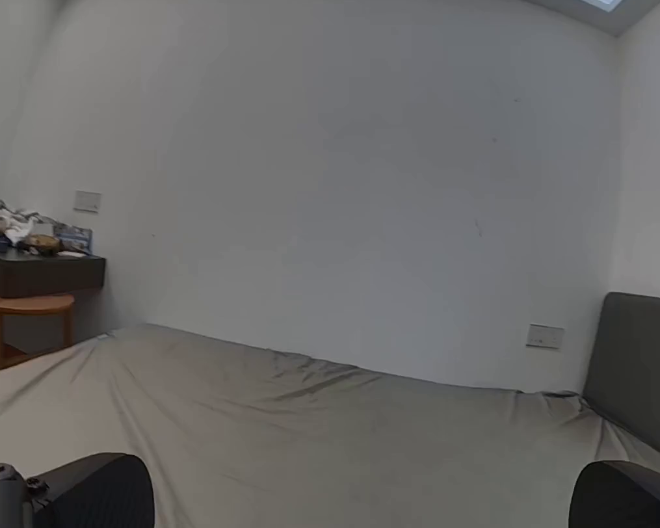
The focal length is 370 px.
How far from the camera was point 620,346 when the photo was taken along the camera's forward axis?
1.118 m

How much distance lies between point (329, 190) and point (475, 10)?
112.7 cm

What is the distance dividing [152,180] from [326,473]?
141.4cm

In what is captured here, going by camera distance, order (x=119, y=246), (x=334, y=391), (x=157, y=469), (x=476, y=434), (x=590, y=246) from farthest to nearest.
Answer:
(x=119, y=246), (x=590, y=246), (x=334, y=391), (x=476, y=434), (x=157, y=469)

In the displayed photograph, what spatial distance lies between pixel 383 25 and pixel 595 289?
151.8 centimetres

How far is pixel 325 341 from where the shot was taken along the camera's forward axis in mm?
1467

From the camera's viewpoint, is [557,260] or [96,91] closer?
[557,260]

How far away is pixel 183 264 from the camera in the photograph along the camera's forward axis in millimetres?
1525

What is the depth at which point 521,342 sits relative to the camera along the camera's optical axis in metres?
1.391

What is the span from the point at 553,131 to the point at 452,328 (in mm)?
987

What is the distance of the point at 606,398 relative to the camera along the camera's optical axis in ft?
3.723

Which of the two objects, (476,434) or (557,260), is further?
(557,260)

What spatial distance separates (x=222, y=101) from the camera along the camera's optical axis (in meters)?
1.499

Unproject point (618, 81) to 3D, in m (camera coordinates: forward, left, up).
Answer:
(1.324, -1.413, 0.941)

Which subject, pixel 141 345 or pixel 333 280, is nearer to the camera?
pixel 141 345

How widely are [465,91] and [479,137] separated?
0.714ft

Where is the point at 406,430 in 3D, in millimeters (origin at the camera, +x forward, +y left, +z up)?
(946, -205, -463)

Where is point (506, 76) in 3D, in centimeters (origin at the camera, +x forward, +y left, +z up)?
(138.6, -76.2, 84.6)

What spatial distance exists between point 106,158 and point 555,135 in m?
2.076

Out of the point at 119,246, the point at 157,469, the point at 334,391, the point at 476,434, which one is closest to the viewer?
the point at 157,469

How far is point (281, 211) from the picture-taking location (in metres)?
1.481

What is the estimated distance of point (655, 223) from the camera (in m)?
1.077

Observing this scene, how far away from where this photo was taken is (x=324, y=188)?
1.465 m
